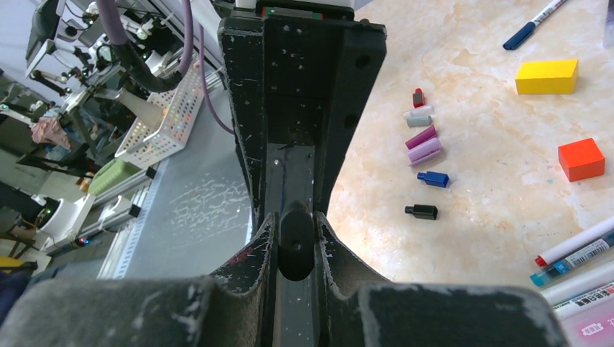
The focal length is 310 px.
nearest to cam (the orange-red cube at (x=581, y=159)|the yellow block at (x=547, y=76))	orange-red cube
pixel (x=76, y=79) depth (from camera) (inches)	108.4
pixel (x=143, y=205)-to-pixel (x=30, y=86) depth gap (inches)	73.3
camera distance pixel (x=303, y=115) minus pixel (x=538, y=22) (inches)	-8.1
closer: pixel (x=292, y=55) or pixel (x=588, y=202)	pixel (x=292, y=55)
